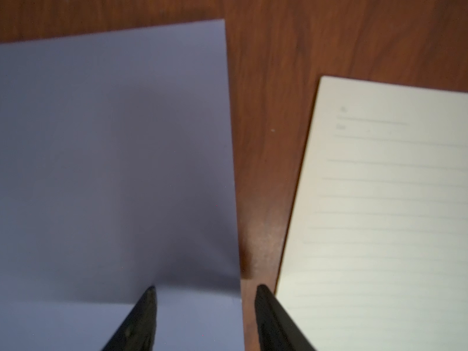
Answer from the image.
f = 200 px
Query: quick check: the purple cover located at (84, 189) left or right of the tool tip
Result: Left
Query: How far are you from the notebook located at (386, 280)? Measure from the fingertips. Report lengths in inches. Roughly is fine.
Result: 4in
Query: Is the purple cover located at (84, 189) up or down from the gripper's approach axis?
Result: Up
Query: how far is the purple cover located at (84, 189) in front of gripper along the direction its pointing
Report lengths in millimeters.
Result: 10mm
